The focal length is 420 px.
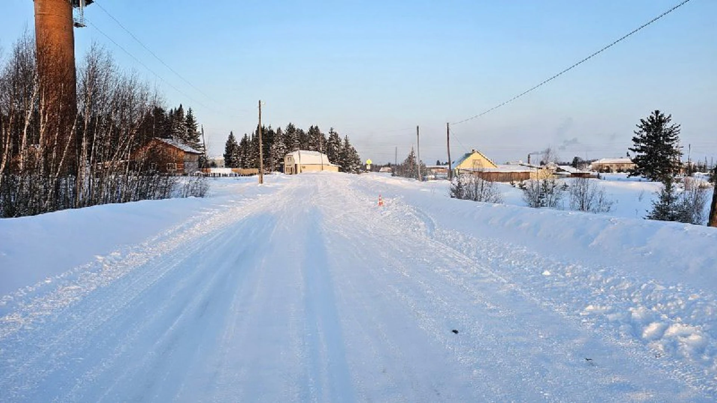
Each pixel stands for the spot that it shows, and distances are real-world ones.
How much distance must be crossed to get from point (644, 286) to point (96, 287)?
8.20 metres

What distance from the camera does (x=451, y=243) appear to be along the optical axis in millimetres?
10562

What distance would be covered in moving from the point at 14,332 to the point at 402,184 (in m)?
35.2

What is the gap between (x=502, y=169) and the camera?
79250 mm

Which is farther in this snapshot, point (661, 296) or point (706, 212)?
point (706, 212)

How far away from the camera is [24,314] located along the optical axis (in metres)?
5.15

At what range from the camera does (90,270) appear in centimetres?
737

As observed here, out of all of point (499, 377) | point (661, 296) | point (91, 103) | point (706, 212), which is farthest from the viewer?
point (706, 212)

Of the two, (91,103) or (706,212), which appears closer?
(91,103)

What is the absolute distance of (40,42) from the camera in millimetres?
21859

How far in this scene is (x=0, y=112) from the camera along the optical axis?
14.4 meters

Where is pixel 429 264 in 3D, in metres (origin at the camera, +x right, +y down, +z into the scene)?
(1.38, 1.22, 8.16)

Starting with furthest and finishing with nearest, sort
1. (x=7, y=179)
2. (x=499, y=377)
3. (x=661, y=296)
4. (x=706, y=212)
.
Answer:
(x=706, y=212) → (x=7, y=179) → (x=661, y=296) → (x=499, y=377)

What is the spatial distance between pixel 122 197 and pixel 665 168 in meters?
67.4

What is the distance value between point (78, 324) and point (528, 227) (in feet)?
32.6

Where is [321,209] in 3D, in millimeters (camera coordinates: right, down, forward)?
(-1684, 385, 19125)

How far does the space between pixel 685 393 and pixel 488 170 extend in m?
73.4

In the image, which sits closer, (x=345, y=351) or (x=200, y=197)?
(x=345, y=351)

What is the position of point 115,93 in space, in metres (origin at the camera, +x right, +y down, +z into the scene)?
(-11.31, -5.02, 19.45)

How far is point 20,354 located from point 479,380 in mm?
4374

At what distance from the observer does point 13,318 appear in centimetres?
500

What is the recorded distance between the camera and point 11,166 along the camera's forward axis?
13.9m

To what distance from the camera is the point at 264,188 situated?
118 feet
